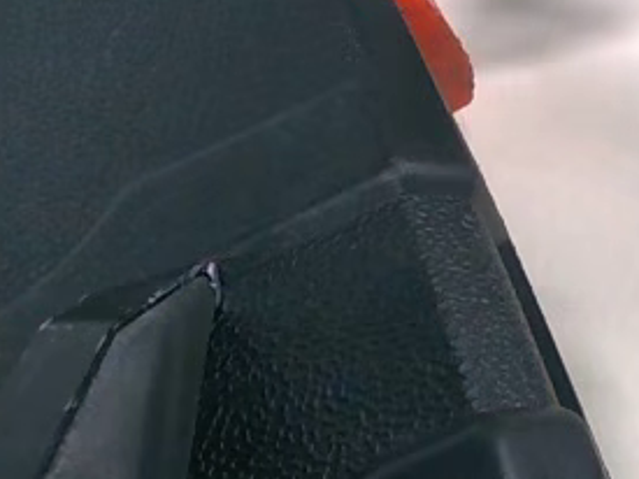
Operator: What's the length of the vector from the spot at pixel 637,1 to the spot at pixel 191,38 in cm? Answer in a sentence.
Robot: The Euclidean distance from the spot at pixel 637,1 to the spot at pixel 191,38 measures 11.4 centimeters.
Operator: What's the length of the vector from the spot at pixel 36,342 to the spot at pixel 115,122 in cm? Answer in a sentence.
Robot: The Euclidean distance from the spot at pixel 36,342 to the spot at pixel 115,122 measures 5.2 centimeters.
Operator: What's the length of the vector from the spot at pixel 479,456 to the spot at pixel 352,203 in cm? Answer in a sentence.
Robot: The Euclidean distance from the spot at pixel 479,456 to the spot at pixel 352,203 measures 3.6 centimeters.
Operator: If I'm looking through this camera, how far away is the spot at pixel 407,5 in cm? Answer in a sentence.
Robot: In camera coordinates, the spot at pixel 407,5 has a depth of 12.6 centimeters.
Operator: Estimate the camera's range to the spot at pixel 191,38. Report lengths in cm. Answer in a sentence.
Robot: Measured from the camera, the spot at pixel 191,38 is 13.0 centimeters away.
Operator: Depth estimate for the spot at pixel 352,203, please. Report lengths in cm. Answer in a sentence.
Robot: From where the picture was taken, the spot at pixel 352,203 is about 10.6 centimeters away.
